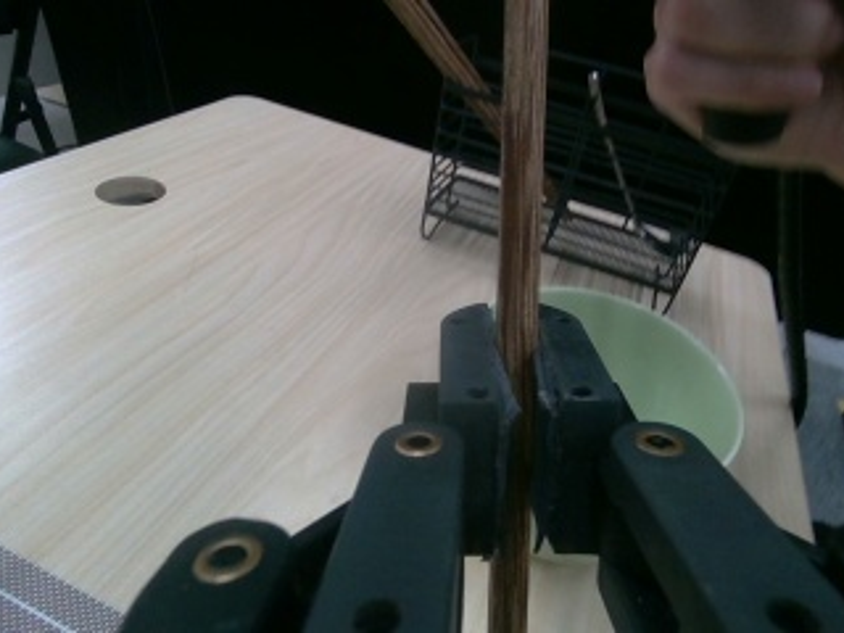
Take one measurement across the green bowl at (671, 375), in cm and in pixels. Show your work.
Real span ≈ 10.7 cm
Edges: (566, 288), (739, 442)
Span in the image = √((739 − 566)² + (442 − 288)²) = 232 px
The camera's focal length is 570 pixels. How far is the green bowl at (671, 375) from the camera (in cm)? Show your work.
Depth = focal length × real span ÷ span in the image = 570 × 10.7 ÷ 232 = 26.3 cm
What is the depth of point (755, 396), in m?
0.39
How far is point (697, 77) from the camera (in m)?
0.16
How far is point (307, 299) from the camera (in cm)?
38.3
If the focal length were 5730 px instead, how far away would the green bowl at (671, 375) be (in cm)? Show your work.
Depth = focal length × real span ÷ span in the image = 5730 × 10.7 ÷ 232 = 264.3 cm
